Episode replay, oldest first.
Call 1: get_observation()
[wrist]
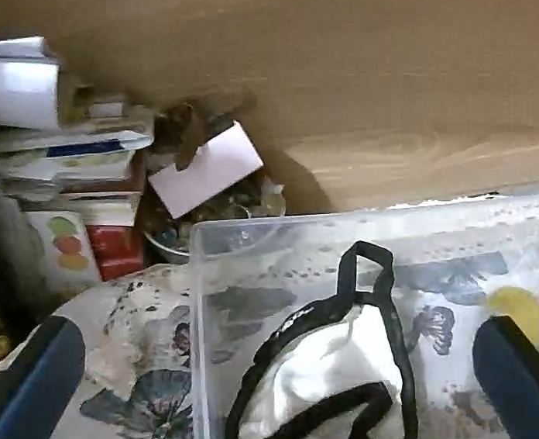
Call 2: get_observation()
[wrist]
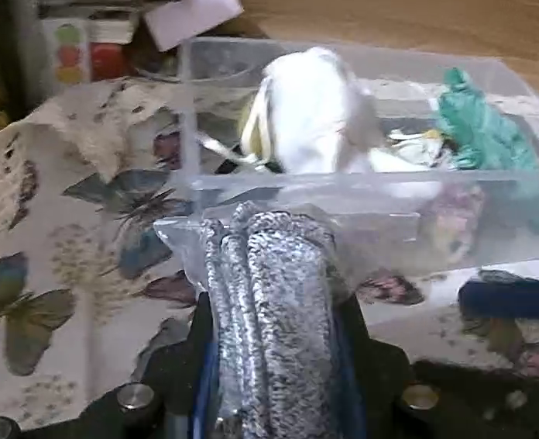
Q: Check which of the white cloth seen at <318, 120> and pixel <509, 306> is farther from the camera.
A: the white cloth seen at <318, 120>
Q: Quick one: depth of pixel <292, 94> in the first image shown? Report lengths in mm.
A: 354mm
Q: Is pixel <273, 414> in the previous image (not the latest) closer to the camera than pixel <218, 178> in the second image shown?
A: no
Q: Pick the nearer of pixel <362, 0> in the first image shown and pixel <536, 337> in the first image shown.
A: pixel <536, 337> in the first image shown
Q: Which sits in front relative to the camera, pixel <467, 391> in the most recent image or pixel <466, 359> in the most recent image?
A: pixel <467, 391> in the most recent image
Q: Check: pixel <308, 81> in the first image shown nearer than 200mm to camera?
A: no
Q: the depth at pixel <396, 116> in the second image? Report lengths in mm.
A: 378mm
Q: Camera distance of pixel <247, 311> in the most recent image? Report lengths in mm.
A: 90mm
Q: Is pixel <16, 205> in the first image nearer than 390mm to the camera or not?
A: yes
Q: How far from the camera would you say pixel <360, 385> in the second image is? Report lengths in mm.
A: 79mm
